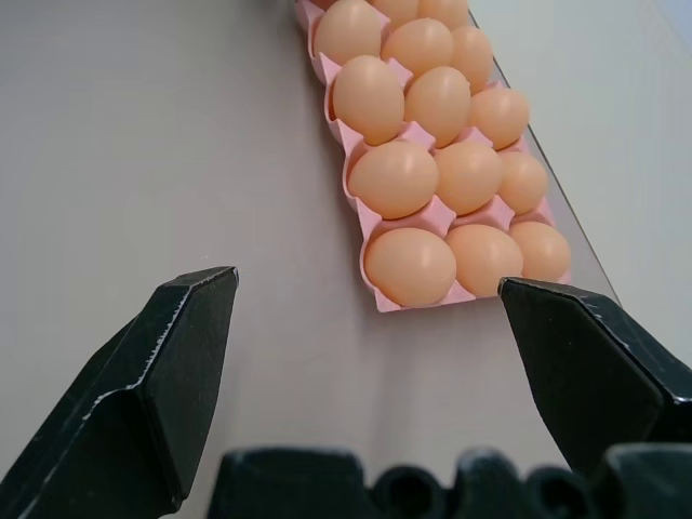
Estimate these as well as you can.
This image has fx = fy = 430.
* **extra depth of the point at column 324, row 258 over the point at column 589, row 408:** 0.15 m
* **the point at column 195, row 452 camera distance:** 0.07 m
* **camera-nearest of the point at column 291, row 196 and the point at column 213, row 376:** The point at column 213, row 376
